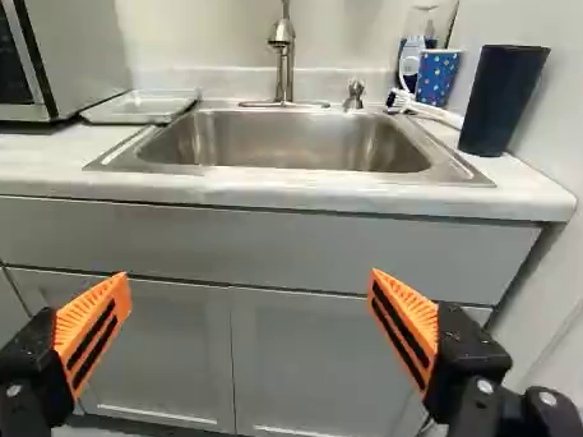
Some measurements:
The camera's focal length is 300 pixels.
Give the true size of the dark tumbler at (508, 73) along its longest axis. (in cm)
Approximately 17 centimetres.
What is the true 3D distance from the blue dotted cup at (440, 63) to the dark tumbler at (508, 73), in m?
roughly 0.30 metres
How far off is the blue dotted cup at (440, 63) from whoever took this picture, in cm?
It's roughly 70 centimetres from the lens.
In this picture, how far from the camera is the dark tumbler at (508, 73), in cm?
Its depth is about 45 centimetres.
